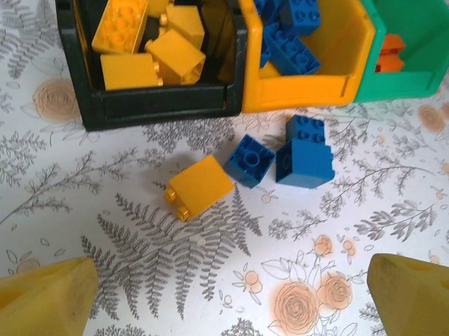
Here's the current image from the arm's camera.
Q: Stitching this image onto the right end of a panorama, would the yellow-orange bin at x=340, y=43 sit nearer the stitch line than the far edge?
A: No.
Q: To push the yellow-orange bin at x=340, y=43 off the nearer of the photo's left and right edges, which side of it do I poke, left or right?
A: Left.
